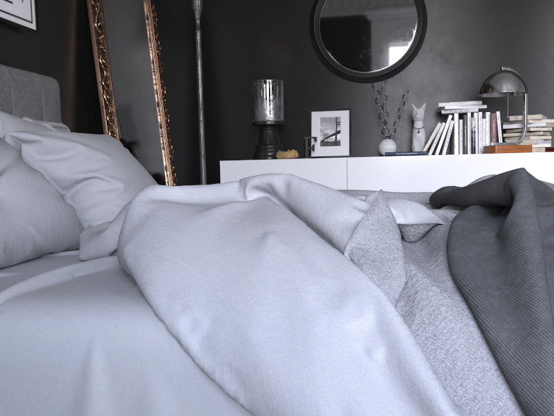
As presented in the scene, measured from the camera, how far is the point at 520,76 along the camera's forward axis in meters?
3.96

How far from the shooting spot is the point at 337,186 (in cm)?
420

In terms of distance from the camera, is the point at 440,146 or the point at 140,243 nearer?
the point at 140,243

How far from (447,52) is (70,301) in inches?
161

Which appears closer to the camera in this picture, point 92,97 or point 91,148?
point 91,148

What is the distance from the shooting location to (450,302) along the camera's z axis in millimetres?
996

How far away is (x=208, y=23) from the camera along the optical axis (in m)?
4.96

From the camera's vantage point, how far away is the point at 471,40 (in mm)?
4574

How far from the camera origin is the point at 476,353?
916mm

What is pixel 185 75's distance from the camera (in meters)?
5.03

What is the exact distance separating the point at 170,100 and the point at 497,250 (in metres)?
4.11

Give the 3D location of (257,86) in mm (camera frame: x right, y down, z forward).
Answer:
(-148, -946, 4629)

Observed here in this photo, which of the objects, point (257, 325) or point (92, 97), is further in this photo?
point (92, 97)

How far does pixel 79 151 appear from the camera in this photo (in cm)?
220

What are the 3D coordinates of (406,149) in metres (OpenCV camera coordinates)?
(1.04, -0.47, 4.73)

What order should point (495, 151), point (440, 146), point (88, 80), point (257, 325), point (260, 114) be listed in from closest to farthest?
point (257, 325), point (88, 80), point (495, 151), point (440, 146), point (260, 114)

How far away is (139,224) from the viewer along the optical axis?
1.32 metres

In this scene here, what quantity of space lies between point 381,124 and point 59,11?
8.31 ft

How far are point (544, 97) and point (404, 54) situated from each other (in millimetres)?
1121

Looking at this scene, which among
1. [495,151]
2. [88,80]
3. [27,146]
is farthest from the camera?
[495,151]

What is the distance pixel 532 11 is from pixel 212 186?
394 cm

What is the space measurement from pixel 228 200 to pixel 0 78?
157 cm

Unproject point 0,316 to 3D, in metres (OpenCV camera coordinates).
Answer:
(-0.54, 0.21, 1.17)
